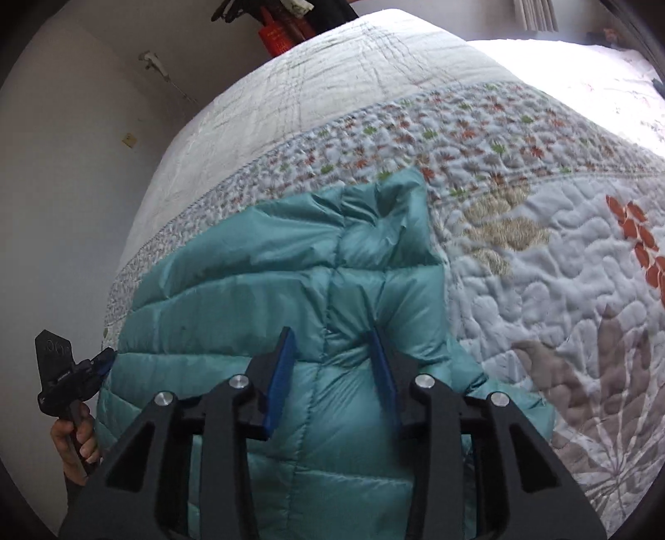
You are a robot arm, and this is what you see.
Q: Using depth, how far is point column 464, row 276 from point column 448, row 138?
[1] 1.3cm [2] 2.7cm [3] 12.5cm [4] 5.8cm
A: 3
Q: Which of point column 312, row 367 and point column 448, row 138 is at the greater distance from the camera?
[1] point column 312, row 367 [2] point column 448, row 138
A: 2
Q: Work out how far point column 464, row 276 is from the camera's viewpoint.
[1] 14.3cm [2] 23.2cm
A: 1
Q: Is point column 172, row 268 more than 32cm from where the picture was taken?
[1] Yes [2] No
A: 2
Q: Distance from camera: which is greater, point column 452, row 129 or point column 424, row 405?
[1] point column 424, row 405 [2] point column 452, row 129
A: 2
